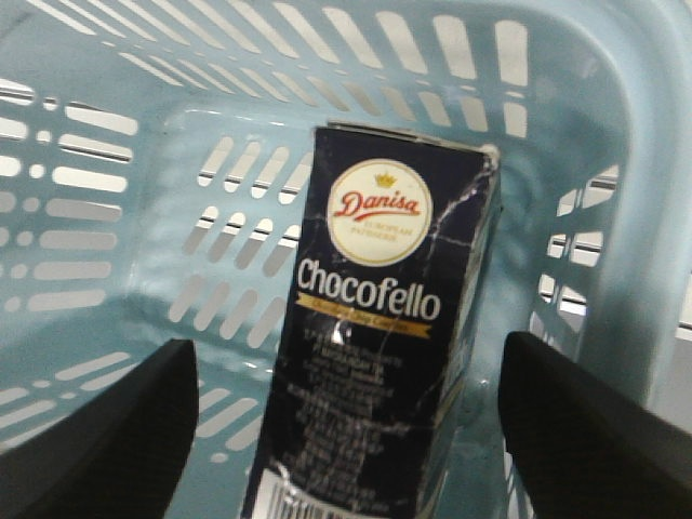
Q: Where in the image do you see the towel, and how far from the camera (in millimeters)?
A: No towel visible
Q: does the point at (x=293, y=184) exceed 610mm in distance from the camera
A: Nope
